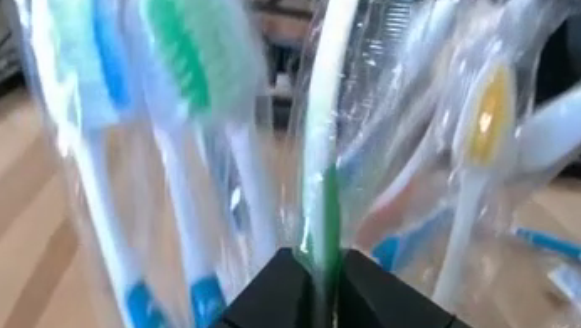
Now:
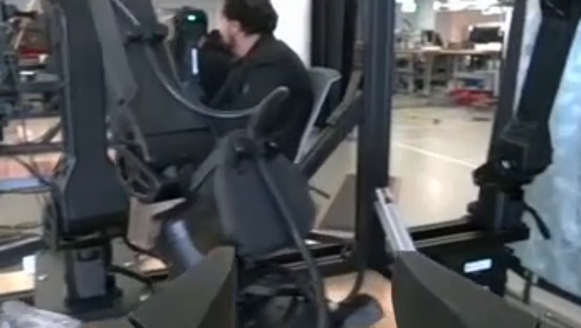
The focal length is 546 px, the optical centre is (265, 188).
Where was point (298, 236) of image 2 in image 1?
moved
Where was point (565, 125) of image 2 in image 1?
out of view
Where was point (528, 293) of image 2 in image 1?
out of view
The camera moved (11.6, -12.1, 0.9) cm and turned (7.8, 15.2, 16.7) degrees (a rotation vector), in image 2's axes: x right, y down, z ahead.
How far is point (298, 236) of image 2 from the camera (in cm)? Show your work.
Match in image 1: it moved, so can't triangulate
Estimated depth ~ 31.6 cm
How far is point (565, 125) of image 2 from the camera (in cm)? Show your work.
Match in image 1: out of view, so can't triangulate
Estimated depth ~ 224.4 cm
